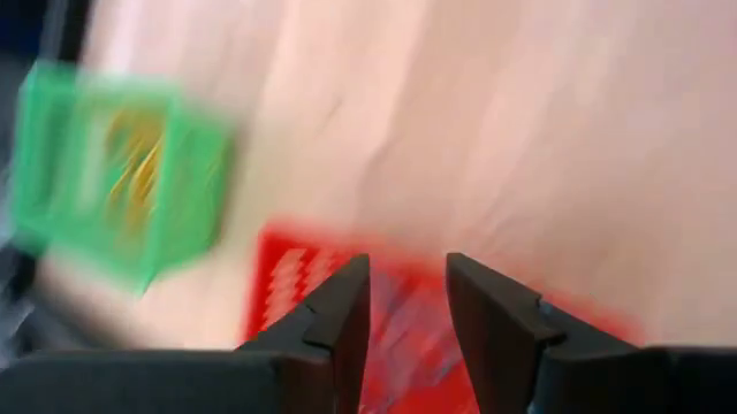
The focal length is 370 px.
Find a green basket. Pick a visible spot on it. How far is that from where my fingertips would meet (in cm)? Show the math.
Where the fingertips would meet: at (406, 275), depth ~ 11.0 cm
Green basket: at (123, 153), depth ~ 28.8 cm
Ahead = object depth - fingertip depth = 28.8 - 11.0 = 17.8 cm
Right of the fingertips ~ -20.3 cm
Down from the fingertips ~ -6.4 cm
Distance = sqrt(ahead**2 + right**2 + down**2) = sqrt(17.8**2 + (-20.3)**2 + (-6.4)**2) = 27.7 cm
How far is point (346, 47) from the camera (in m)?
0.22
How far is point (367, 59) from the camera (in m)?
0.21
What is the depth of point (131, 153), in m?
0.28
